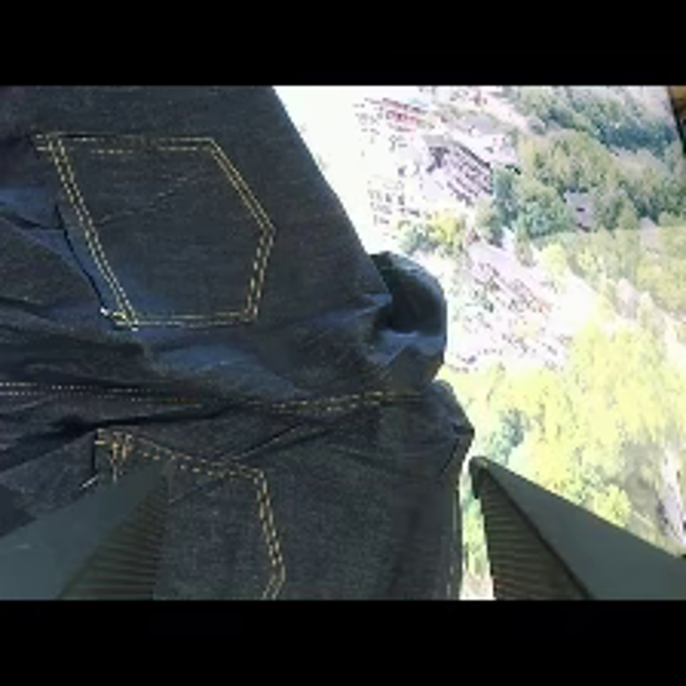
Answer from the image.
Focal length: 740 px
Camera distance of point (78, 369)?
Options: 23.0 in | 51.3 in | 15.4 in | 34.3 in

15.4 in

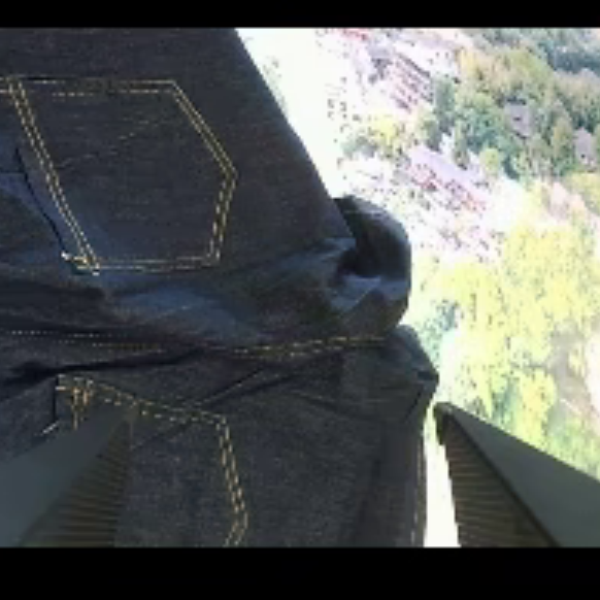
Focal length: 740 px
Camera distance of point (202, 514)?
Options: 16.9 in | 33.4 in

16.9 in

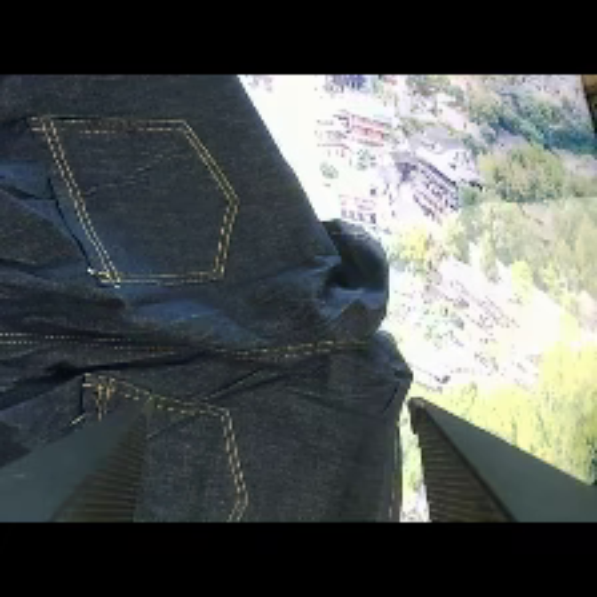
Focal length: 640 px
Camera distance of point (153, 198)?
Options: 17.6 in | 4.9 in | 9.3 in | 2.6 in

17.6 in

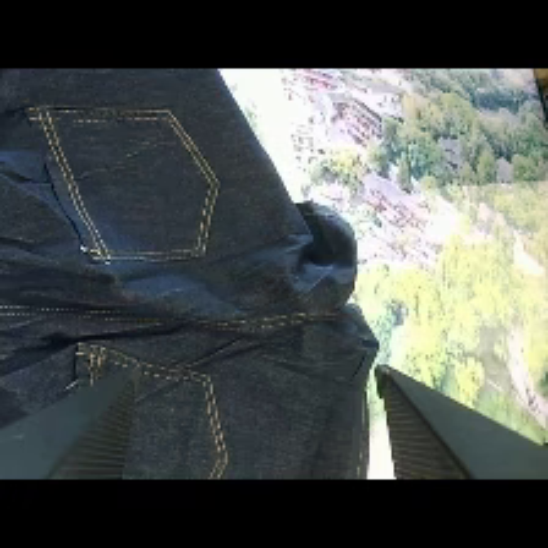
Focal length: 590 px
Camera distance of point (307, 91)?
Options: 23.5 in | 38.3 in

23.5 in

